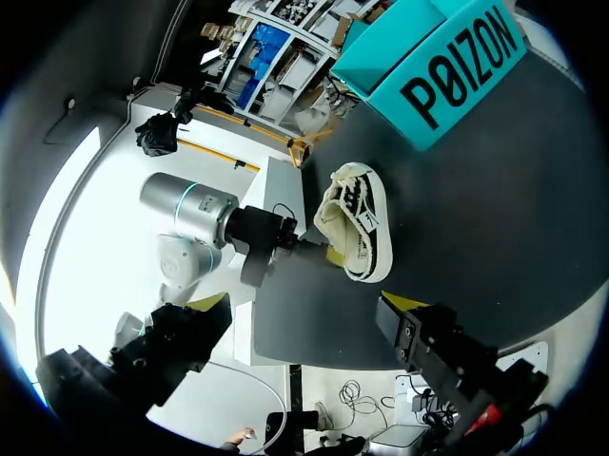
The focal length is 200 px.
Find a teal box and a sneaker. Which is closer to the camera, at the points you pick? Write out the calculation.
Teal box: pixel (439, 80), depth: about 18.4 cm
Sneaker: pixel (352, 218), depth: about 30.7 cm
Comparison: 18.4 < 30.7
Answer: teal box
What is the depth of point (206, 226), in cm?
27.2
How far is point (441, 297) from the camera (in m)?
0.217
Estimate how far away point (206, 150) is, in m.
1.452
